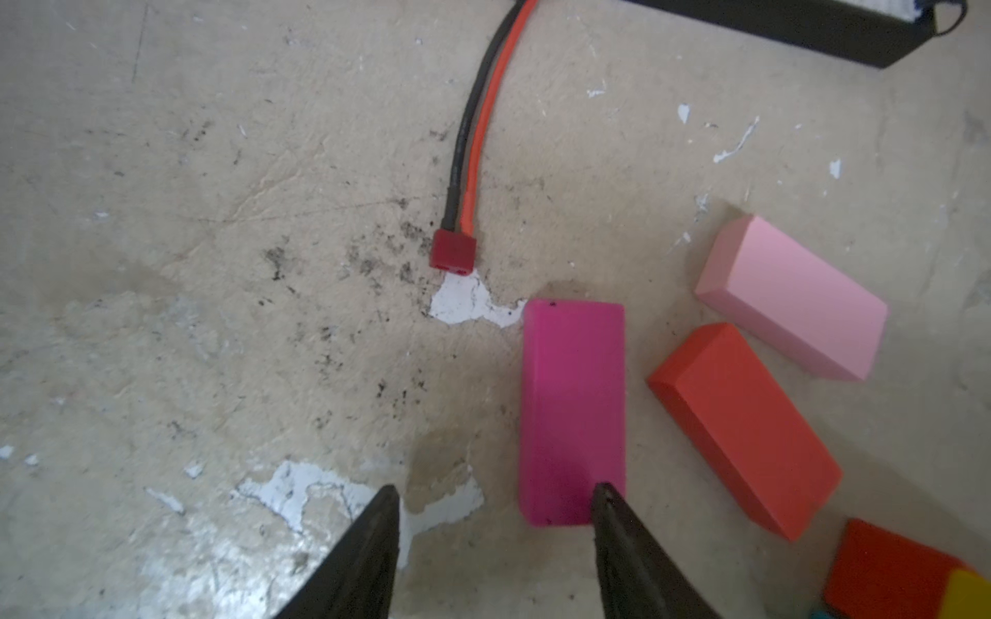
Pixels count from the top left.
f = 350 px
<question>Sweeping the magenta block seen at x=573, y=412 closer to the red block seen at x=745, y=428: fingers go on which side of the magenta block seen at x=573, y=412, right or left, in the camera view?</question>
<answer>Left.</answer>
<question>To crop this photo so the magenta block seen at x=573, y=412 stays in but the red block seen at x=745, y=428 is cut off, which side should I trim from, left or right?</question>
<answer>Right.</answer>
